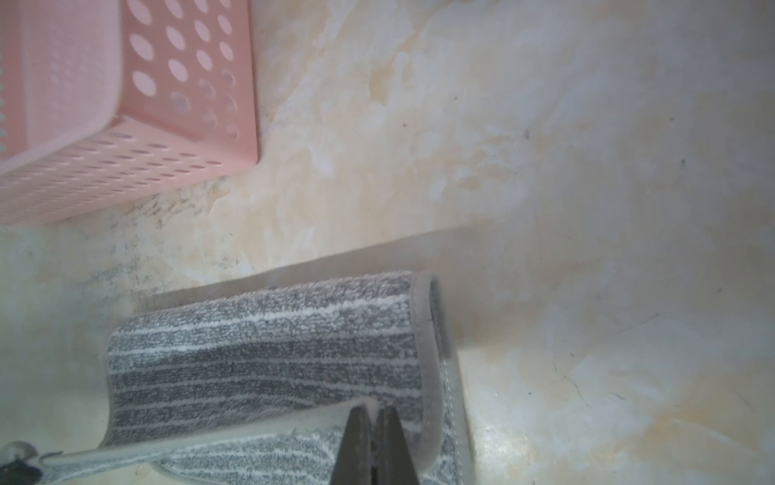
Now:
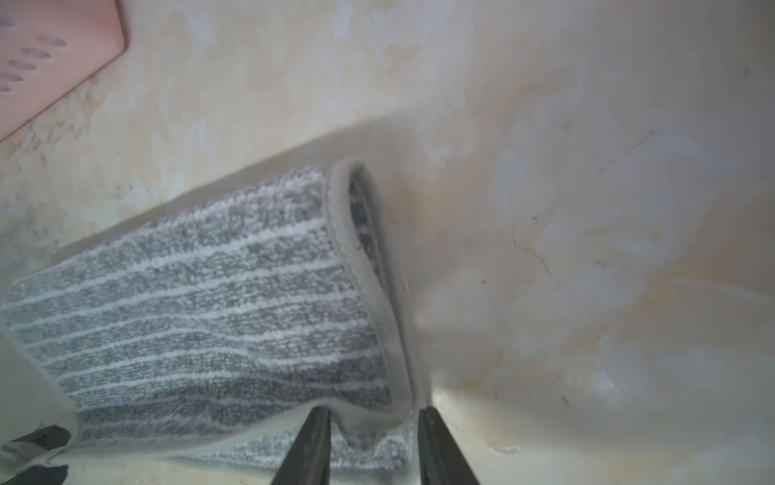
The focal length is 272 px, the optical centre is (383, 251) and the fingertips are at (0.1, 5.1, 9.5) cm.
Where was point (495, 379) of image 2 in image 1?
[534, 470]
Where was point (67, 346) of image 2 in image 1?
[146, 378]
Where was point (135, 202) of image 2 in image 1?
[238, 273]
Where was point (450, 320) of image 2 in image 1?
[501, 418]
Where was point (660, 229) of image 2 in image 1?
[664, 381]
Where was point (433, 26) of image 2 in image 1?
[505, 210]
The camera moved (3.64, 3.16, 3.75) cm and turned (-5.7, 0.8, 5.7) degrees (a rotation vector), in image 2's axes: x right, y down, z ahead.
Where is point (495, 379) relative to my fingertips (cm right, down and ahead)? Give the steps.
In image 1: (534, 470)
Lens distortion: small
Corrected for the turn = (534, 470) rotated by (5.7, -0.8, -5.7) degrees = (537, 413)
Parallax in x = 537 - 495 = 42 px
Pixels from centre = 537 - 383 = 154 px
Depth = (focal length * move right - pixels from centre * move ahead) / parallax = (272 * 3.64 - 154 * 3.75) / 42 = (990.08 - 577.5) / 42 = 412.58 / 42 = 9.8 cm
Right of the camera ≈ 4.1 cm
Down from the camera ≈ 4.3 cm
Offset = (right, down, depth) - fingertips = (4.1, 4.3, 9.8) - (0.1, 5.1, 9.5) = (4.0, -0.8, 0.3) cm
Is that point where the fingertips would close? maybe
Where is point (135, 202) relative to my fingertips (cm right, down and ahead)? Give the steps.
In image 1: (238, 273)
Lens distortion: small
Corrected for the turn = (238, 273) rotated by (5.7, -0.8, -5.7) degrees = (236, 260)
Parallax in x = 236 - 135 = 101 px
Pixels from centre = 236 - 383 = -147 px
Depth = (focal length * move right - pixels from centre * move ahead) / parallax = (272 * 3.64 - (-147) * 3.75) / 101 = (990.08 - (-551.25)) / 101 = 1541.33 / 101 = 15.3 cm
Right of the camera ≈ -14.1 cm
Down from the camera ≈ -2.6 cm
Offset = (right, down, depth) - fingertips = (-14.1, -2.6, 15.3) - (0.1, 5.1, 9.5) = (-14.2, -7.7, 5.8) cm
Is that point where the fingertips would close? no
